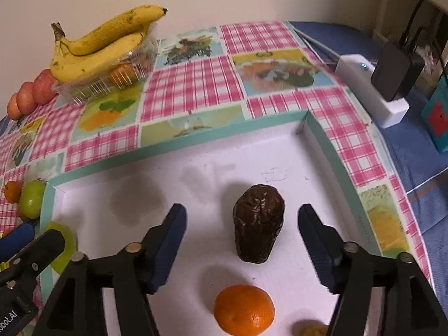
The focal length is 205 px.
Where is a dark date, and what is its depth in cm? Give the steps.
Location: (258, 224)
Edges: (232, 221), (282, 226)
Apparent size = sqrt((282 - 232)**2 + (226 - 221)**2) = 50 px
Physical size ~ 3.3 cm
Depth = focal length * physical size / apparent size = 205 * 3.3 / 50 = 13.5 cm
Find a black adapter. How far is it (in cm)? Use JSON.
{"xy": [397, 72], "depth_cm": 15.7}
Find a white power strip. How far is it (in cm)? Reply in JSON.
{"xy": [372, 91], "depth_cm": 20.0}
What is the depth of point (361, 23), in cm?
36.8
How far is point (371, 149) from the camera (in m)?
0.18
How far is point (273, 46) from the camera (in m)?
0.30
